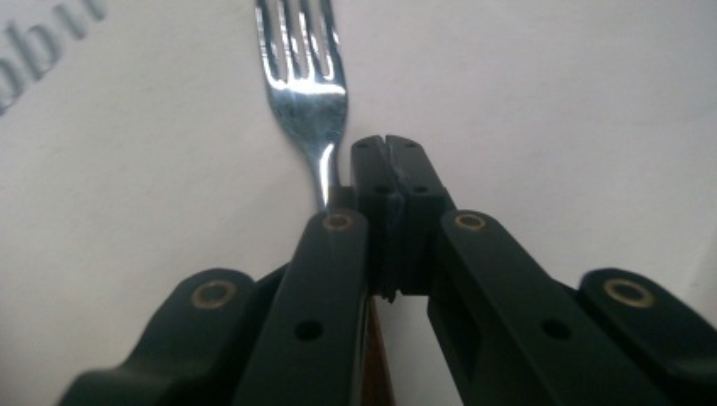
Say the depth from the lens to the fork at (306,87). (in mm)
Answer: 114 mm from the camera.
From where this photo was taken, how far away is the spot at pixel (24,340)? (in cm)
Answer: The spot at pixel (24,340) sits about 9.3 cm away.
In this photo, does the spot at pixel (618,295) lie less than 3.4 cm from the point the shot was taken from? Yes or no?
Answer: No.
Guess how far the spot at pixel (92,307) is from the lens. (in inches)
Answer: The camera is 3.8 in from the spot at pixel (92,307).
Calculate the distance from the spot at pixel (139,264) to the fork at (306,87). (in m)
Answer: Looks like 0.071 m.
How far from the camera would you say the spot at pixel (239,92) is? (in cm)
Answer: Approximately 11.2 cm.
